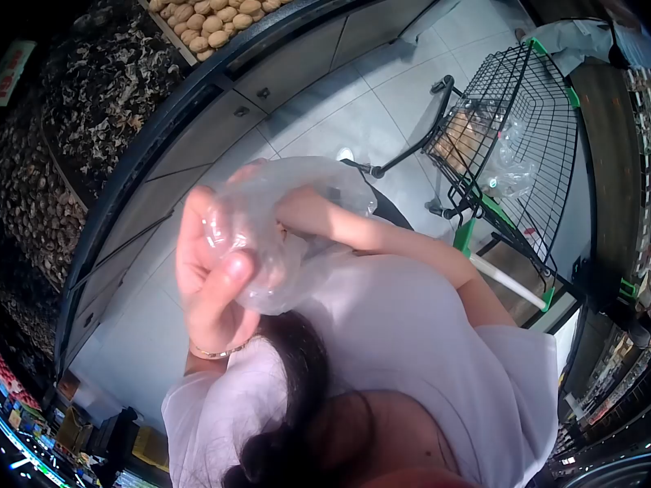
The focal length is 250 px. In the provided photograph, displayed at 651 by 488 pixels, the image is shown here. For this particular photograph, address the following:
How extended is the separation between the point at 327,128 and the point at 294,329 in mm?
1157

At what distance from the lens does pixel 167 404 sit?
20.4cm

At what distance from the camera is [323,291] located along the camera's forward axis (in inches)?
8.19

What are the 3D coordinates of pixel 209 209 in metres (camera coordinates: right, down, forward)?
(-0.058, -0.018, 0.114)

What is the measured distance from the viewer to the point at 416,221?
1.34 meters

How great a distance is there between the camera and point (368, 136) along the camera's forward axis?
116.0 cm

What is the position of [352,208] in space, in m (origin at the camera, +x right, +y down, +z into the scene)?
(0.034, -0.044, 0.308)

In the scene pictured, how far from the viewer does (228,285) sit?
0.12 metres

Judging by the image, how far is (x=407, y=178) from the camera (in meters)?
1.26

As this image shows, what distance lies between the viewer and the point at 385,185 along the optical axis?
1.24 m

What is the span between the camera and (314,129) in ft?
3.74

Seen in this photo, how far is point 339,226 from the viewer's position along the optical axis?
0.26 meters

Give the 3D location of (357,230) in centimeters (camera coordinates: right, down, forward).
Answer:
(3.3, -1.4, 26.2)
